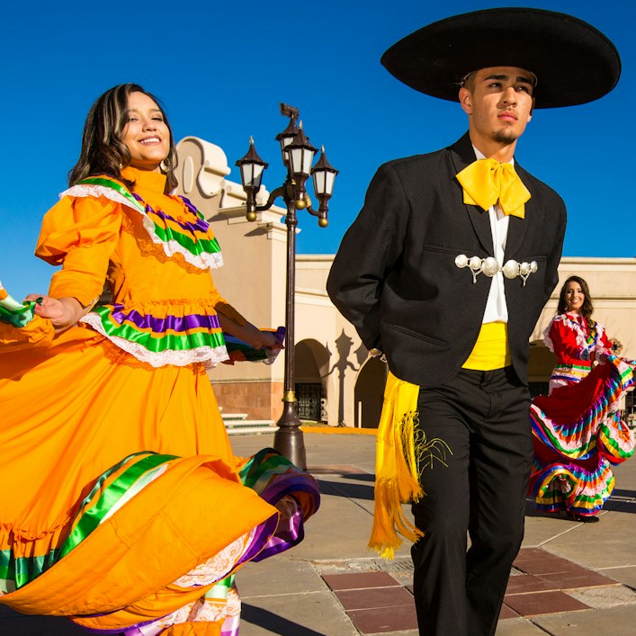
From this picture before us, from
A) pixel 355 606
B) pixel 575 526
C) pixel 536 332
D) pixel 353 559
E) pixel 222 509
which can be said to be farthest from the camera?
pixel 536 332

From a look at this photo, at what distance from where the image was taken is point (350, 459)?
11.7 meters

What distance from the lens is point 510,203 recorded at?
2677 mm

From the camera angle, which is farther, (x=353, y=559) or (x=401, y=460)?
(x=353, y=559)

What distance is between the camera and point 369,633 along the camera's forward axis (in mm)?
3370

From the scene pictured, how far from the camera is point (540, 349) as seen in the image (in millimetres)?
26963

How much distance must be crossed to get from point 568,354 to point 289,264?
460cm

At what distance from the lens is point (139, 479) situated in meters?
2.38

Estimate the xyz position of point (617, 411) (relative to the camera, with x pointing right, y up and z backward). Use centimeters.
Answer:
(248, -78, -676)

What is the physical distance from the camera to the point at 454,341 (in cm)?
252

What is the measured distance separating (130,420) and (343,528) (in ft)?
11.5

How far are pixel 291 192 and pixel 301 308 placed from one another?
1249cm

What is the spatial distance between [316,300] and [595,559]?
19.2 metres

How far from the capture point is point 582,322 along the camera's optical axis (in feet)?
22.9

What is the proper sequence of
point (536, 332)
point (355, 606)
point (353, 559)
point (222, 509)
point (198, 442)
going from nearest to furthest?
point (222, 509)
point (198, 442)
point (355, 606)
point (353, 559)
point (536, 332)

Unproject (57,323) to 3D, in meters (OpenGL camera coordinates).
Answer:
(-0.84, -0.02, -2.58)

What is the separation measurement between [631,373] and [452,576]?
15.5 feet

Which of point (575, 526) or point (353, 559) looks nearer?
point (353, 559)

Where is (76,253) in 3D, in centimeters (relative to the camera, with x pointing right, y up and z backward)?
(-84, 23, -281)

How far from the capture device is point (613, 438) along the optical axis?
21.4 ft

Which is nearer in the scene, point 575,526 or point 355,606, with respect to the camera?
point 355,606

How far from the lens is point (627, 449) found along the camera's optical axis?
6.53 metres

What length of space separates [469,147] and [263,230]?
1862 cm
